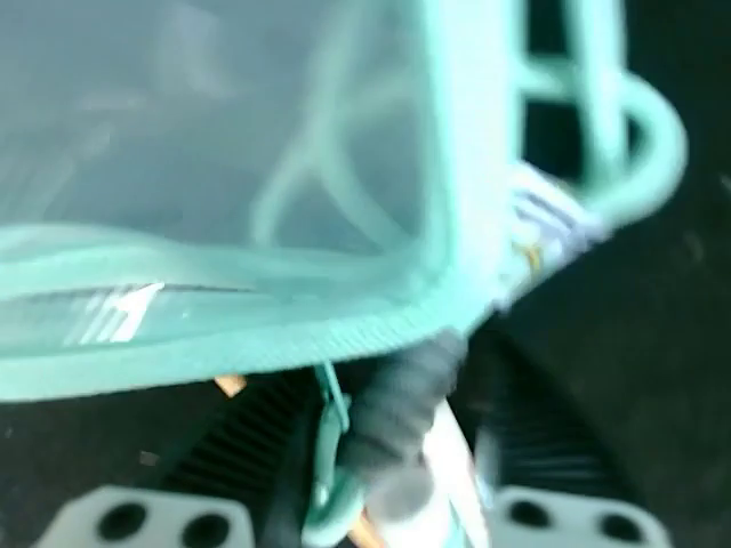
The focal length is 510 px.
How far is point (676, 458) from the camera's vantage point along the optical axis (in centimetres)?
15.0

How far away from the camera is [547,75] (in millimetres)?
101

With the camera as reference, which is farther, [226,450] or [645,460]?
[645,460]

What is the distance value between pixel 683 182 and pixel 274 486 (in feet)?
0.33

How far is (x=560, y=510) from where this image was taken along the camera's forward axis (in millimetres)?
75

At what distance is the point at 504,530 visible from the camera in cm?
7.3

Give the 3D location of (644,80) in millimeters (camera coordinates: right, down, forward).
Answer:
(51, -37, 99)

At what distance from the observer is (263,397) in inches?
4.22

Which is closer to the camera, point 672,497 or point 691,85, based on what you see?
point 691,85

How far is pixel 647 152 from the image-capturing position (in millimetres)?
106

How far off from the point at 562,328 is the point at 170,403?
0.12m

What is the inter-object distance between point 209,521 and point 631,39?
10.8 centimetres

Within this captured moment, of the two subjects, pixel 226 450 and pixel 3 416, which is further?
pixel 3 416

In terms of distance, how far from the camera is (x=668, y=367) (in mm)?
132

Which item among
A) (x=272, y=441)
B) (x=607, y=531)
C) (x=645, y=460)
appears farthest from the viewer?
(x=645, y=460)

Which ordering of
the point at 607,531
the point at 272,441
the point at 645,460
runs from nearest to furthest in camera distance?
the point at 607,531 < the point at 272,441 < the point at 645,460

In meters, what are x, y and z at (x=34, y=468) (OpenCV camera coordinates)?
(-0.121, 0.069, 0.182)

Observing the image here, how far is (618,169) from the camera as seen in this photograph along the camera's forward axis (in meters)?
0.11

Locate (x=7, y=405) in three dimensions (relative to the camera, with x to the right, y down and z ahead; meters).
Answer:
(-0.118, 0.042, 0.163)

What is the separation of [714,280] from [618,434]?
53 millimetres

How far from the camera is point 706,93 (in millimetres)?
98

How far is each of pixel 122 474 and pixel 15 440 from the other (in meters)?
0.04

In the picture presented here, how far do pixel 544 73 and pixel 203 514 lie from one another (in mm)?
97
